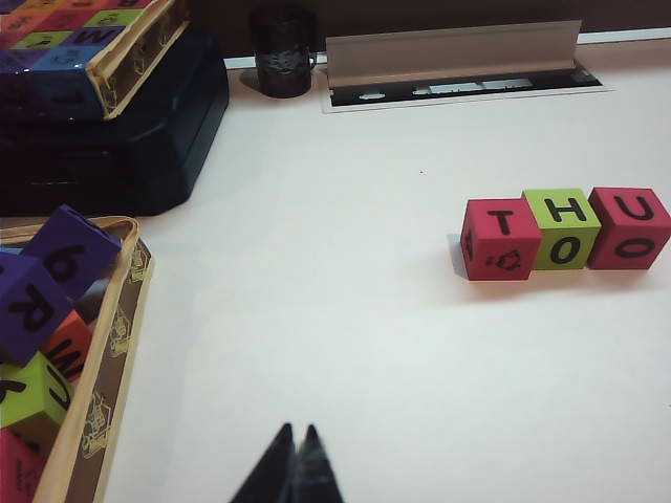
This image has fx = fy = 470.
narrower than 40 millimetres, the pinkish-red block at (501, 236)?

No

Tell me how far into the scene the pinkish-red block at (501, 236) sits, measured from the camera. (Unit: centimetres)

37.8 centimetres

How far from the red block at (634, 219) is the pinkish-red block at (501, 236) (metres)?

0.109 metres

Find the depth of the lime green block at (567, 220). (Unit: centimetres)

38.9 centimetres

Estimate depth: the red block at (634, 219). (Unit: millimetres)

384 millimetres

